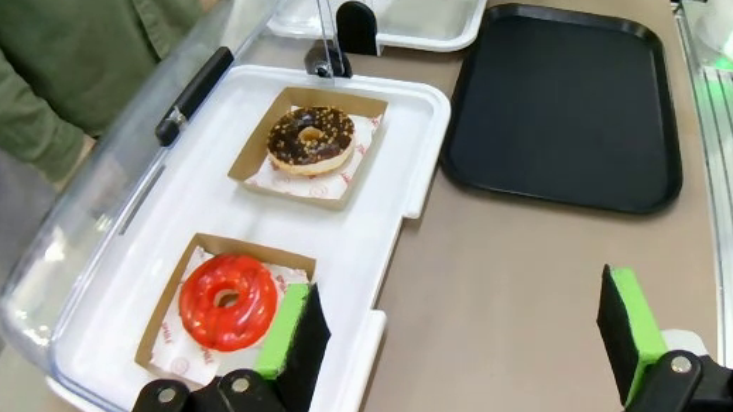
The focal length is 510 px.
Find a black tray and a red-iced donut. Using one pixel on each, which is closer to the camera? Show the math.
Black tray: at (565, 119), depth ≈ 57.5 cm
Red-iced donut: at (229, 298), depth ≈ 40.9 cm
Depths: 40.9 < 57.5
Answer: red-iced donut
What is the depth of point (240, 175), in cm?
50.6
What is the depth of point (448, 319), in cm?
42.1
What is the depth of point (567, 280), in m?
0.441
